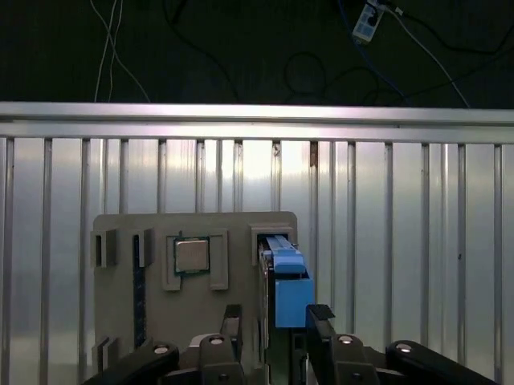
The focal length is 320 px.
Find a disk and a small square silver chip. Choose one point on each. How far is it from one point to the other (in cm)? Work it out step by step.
Disk: pixel (288, 281), depth ~ 17.7 cm
Small square silver chip: pixel (193, 255), depth ~ 31.5 cm
Gap across the image ~ 8.0 cm
Depth gap = 31.5 - 17.7 = 13.8 cm
Straight-line distance = sqrt(gap across the image**2 + depth gap**2) = sqrt(8.0**2 + 13.8**2) = 16.0 cm
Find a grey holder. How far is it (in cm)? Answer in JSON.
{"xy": [121, 322], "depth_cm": 32.0}
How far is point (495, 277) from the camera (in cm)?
34.2
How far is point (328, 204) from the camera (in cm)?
33.8
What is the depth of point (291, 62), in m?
1.172
